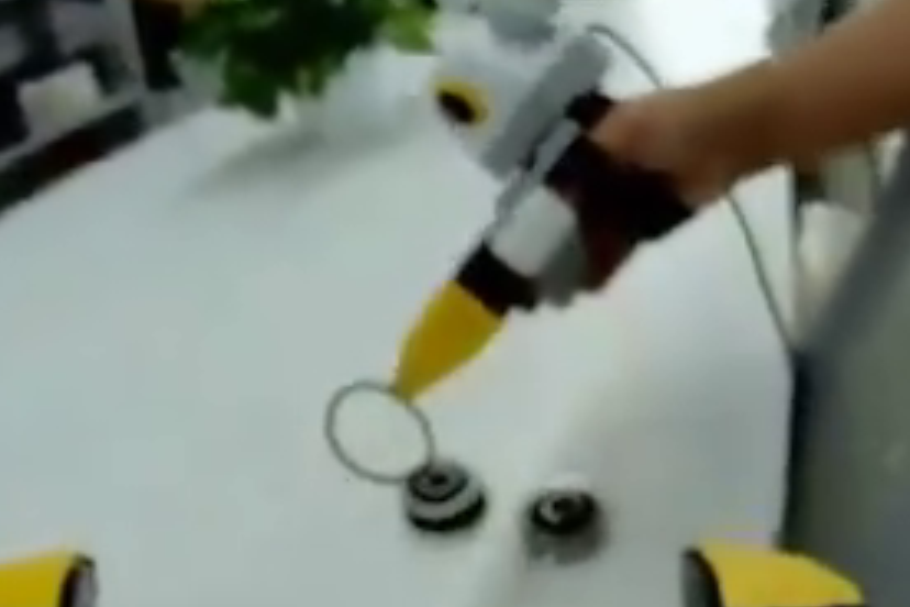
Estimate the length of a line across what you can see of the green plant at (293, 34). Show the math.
Physical size ≈ 34.1 cm
Edges: (186, 38), (429, 31)
Size in the image = √((429 − 186)² + (38 − 31)²) = 243 px
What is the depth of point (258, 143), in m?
1.114
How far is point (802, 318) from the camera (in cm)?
40.3
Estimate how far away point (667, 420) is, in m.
0.361
